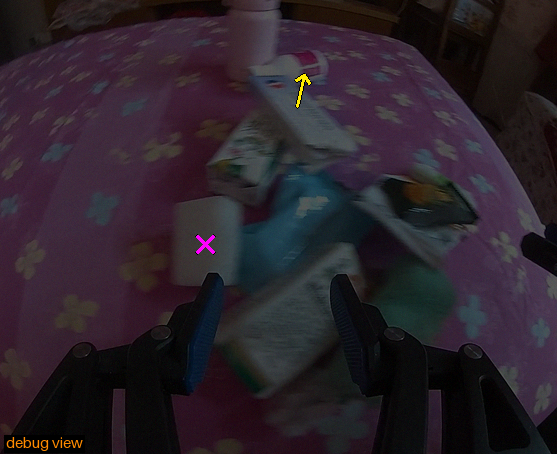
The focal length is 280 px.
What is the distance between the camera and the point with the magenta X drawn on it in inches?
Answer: ~6.8 in.
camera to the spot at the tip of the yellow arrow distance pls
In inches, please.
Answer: ~13.2 in.
